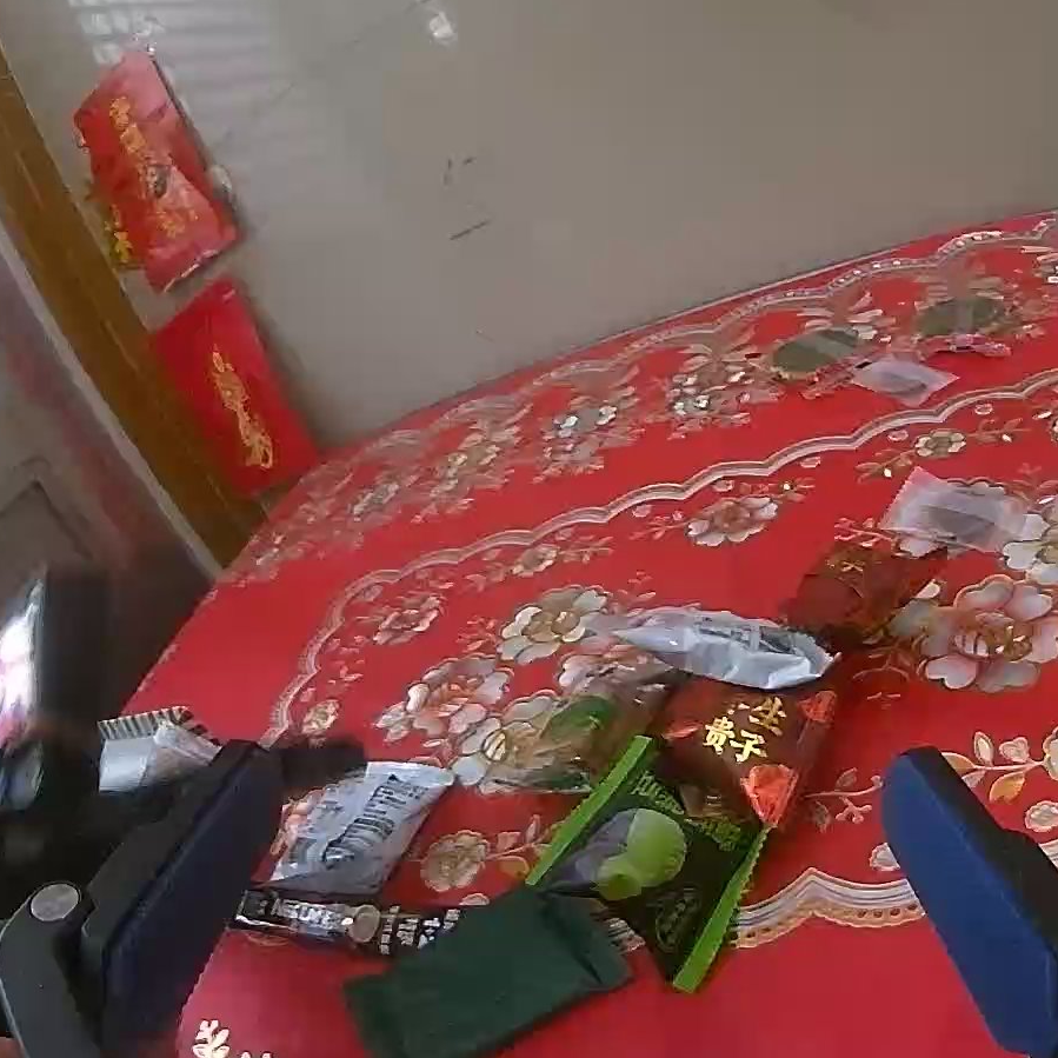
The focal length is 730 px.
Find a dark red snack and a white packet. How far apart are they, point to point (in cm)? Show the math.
Dark red snack: at (743, 742), depth ≈ 22.4 cm
White packet: at (717, 645), depth ≈ 23.2 cm
Gap in the image plane ≈ 3.2 cm
Depth gap = 23.2 − 22.4 = 0.8 cm
Total distance = √(gap in the image plane² + depth gap²) = √(3.2² + 0.8²) = 3.3 cm
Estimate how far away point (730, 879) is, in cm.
20.2
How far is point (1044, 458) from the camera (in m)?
0.295
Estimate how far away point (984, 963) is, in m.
0.070
